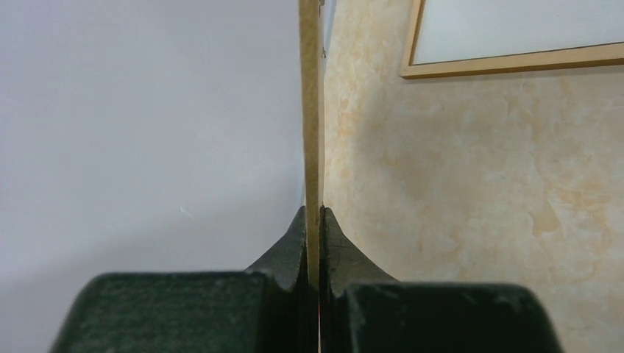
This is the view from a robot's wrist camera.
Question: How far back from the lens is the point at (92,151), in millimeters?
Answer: About 502 mm

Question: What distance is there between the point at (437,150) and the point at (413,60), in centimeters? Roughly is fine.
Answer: About 16 cm

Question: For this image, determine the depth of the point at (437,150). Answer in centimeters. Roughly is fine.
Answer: About 47 cm

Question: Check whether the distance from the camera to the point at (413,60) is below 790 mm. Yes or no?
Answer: Yes

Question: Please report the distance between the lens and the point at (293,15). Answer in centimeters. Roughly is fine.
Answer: About 67 cm

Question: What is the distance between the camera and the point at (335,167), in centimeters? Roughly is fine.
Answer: About 65 cm

